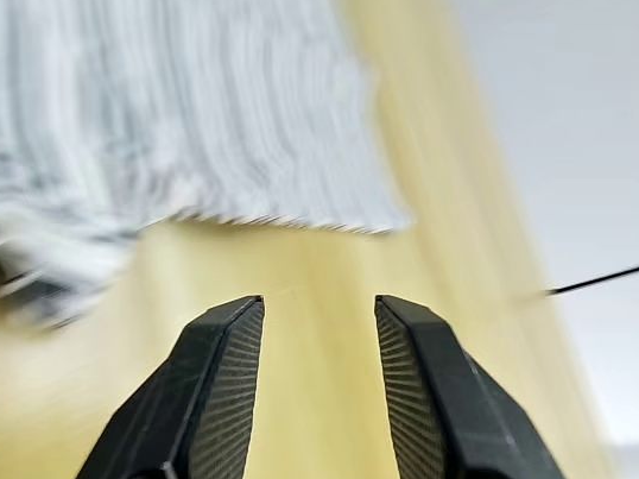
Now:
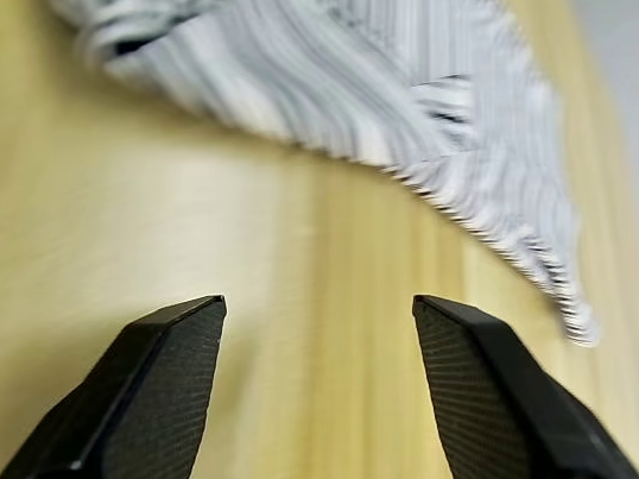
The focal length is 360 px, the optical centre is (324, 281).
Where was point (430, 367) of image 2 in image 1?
on the gripper
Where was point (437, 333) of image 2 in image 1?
on the gripper
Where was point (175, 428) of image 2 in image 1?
on the gripper
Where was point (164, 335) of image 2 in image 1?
on the gripper
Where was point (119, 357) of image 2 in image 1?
on the gripper
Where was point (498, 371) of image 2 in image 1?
on the gripper
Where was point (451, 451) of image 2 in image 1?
on the gripper
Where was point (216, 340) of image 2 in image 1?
on the gripper
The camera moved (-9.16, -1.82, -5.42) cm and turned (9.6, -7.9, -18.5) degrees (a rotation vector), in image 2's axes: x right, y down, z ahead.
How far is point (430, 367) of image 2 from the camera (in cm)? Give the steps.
Match in image 1: it moves with the camera, so can't triangulate
Estimated depth: about 9.4 cm
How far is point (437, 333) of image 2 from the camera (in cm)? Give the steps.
Match in image 1: it moves with the camera, so can't triangulate
Estimated depth: about 8.5 cm
